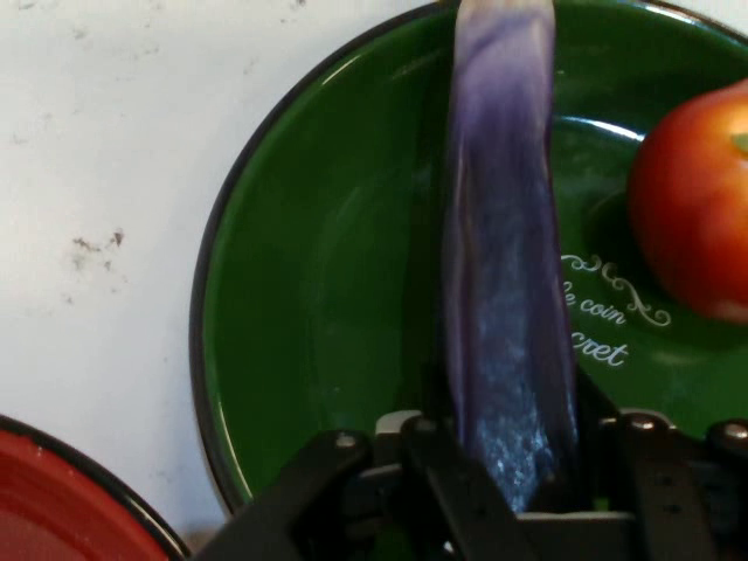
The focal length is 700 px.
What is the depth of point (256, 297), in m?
0.220
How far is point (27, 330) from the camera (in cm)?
23.5
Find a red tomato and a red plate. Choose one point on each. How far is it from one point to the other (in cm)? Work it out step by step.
Red tomato: at (695, 209), depth ~ 19.6 cm
Red plate: at (59, 496), depth ~ 19.1 cm
Offset across the image ~ 18.9 cm
Depth offset = 19.6 - 19.1 = 0.5 cm
Total distance = sqrt(offset across the image**2 + depth offset**2) = sqrt(18.9**2 + 0.5**2) = 18.9 cm
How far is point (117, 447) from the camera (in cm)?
22.3
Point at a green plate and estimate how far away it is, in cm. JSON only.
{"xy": [317, 304], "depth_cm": 23.5}
